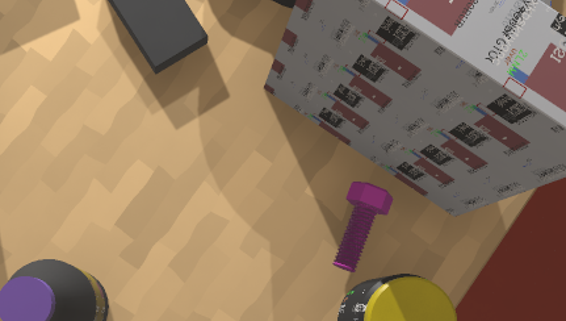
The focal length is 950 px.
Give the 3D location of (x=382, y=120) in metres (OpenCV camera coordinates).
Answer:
(0.070, -0.028, 0.675)

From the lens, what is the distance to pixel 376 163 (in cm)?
78.7

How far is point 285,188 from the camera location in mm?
777

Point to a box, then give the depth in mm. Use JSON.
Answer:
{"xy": [448, 66], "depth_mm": 524}

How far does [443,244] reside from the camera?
784mm

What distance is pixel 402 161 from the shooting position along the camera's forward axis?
73.5 cm

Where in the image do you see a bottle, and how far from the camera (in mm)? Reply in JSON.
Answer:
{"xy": [53, 305], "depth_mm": 525}

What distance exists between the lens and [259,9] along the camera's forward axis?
2.623 ft

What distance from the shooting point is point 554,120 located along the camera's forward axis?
19.93 inches

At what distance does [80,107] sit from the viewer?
77.0 cm

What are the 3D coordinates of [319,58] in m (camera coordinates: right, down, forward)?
(0.024, -0.068, 0.638)

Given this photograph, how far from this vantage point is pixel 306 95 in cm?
73.2
